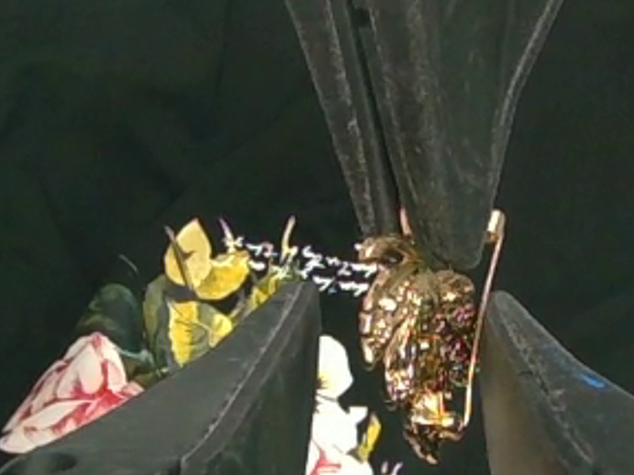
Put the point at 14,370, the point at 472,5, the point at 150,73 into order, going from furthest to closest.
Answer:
the point at 150,73 > the point at 14,370 > the point at 472,5

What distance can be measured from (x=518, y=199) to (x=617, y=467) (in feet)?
1.166

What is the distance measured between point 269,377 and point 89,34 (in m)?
0.340

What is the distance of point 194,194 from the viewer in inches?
15.37

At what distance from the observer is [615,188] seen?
1.397ft

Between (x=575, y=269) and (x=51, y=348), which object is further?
(x=575, y=269)

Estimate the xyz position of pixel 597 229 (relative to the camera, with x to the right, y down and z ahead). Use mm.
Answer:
(140, -4, 419)

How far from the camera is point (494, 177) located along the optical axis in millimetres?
129

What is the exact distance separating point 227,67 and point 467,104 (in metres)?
0.305

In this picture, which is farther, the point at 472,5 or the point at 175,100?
the point at 175,100

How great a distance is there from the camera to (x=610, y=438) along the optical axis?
8.1 cm

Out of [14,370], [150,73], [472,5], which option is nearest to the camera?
[472,5]

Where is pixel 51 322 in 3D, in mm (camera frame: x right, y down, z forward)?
(-110, 35, 375)

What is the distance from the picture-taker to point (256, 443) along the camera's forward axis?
0.098m

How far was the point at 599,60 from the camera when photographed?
0.441 metres

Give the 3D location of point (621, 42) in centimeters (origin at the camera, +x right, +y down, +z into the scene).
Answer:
(16.3, -10.4, 44.5)

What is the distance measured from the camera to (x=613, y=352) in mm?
404

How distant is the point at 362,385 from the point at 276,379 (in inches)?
11.21

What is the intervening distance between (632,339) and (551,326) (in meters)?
0.043

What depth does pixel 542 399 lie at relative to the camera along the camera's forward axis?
9.3 cm

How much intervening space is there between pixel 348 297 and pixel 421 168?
0.284m

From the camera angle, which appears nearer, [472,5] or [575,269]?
[472,5]

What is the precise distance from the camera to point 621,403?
9.1 centimetres
